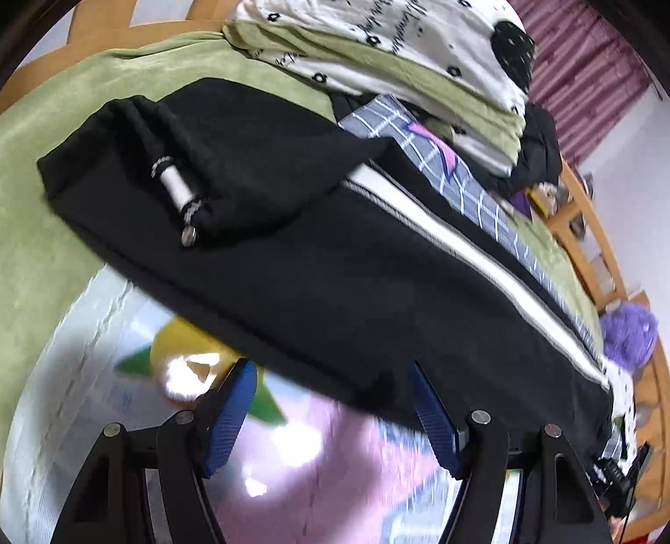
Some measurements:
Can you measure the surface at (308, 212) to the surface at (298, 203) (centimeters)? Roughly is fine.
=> About 1 cm.
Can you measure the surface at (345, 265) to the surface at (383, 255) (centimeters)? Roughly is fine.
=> About 3 cm.
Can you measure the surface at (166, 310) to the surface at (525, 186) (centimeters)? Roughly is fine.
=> About 66 cm.
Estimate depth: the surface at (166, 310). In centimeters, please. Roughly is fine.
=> About 11 cm.
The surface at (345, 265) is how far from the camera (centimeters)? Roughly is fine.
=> About 16 cm.
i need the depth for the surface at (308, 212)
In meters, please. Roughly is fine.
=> About 0.17 m.
